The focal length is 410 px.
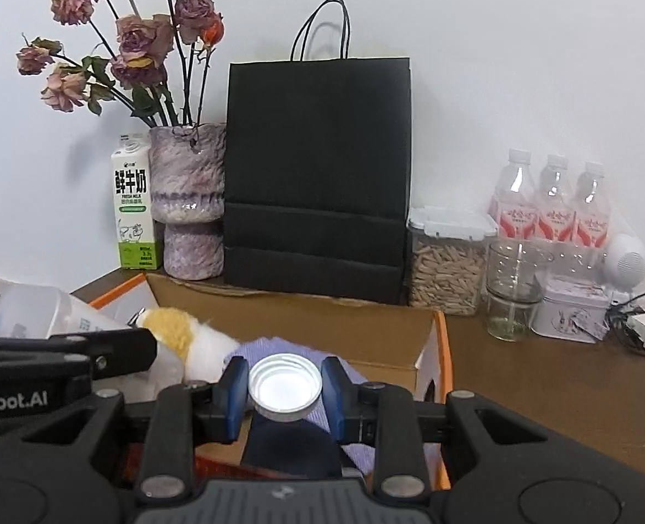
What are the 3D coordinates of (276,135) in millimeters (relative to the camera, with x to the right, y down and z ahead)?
(-59, -168, 523)

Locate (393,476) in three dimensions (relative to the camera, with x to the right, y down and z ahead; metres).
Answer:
(0.012, 0.035, 0.060)

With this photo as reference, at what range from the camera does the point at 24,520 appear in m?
0.036

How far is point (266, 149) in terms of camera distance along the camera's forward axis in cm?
53.2

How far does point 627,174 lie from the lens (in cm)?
49.8

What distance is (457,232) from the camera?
48.9 centimetres

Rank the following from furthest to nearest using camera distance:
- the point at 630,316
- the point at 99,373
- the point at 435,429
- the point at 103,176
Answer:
the point at 103,176 > the point at 630,316 > the point at 99,373 > the point at 435,429

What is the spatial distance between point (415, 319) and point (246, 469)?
0.240 metres

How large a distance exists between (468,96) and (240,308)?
43.6 cm

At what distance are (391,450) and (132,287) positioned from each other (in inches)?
16.31

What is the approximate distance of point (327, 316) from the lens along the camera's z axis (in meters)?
0.406

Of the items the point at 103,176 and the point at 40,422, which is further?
the point at 103,176

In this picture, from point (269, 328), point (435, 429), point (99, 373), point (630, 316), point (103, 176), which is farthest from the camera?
point (103, 176)

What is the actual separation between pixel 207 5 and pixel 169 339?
400 mm

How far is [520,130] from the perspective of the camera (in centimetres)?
53.3

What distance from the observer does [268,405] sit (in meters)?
0.129

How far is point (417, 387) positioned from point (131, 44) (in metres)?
0.515

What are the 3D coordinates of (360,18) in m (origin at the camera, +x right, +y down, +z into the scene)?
(0.065, -0.368, 0.542)

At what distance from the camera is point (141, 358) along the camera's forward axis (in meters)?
0.139

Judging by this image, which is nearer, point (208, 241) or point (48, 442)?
point (48, 442)

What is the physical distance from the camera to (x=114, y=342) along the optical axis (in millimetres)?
128

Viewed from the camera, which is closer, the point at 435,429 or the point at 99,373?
the point at 435,429

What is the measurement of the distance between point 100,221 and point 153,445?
84.9 centimetres
